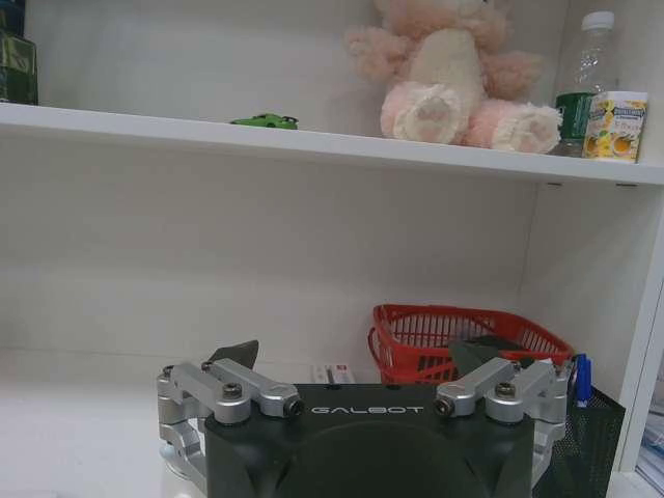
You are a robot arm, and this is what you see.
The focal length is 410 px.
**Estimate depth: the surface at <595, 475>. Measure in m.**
0.409 metres

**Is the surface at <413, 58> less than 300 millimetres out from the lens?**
No

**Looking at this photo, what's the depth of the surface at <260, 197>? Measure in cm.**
62.3 centimetres

